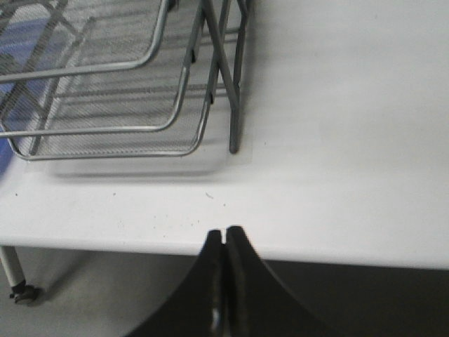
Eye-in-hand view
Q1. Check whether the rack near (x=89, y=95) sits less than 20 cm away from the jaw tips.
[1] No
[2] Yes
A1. 1

